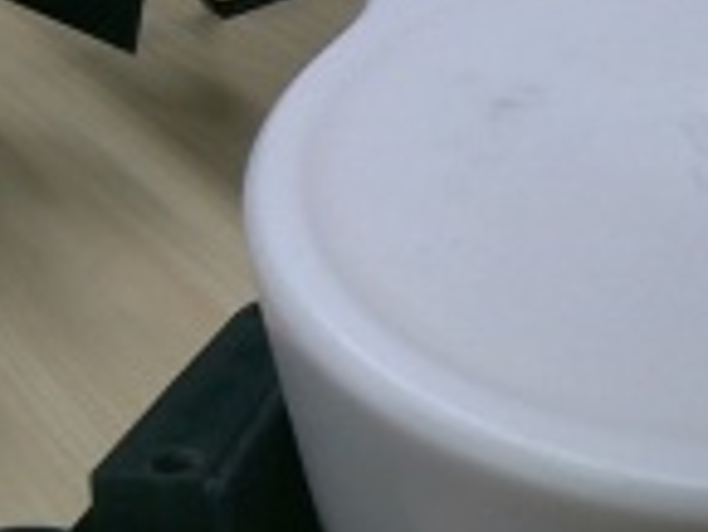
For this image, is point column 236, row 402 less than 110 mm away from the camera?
yes

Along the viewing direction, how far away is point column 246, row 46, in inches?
Its depth is about 17.7 in.

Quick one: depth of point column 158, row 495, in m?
It's 0.072 m away.

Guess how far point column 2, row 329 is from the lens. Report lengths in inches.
Depth: 12.9 in.

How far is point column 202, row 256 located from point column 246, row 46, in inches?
My estimate is 5.4 in.

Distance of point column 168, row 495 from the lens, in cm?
Around 7.2 cm.

